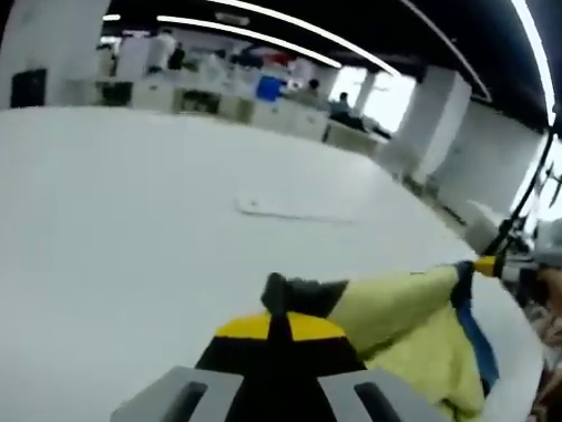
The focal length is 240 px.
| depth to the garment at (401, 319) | 19.1 cm |
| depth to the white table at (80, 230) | 20.6 cm |
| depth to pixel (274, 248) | 30.8 cm |
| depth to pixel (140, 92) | 158.1 cm |
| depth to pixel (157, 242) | 24.6 cm |
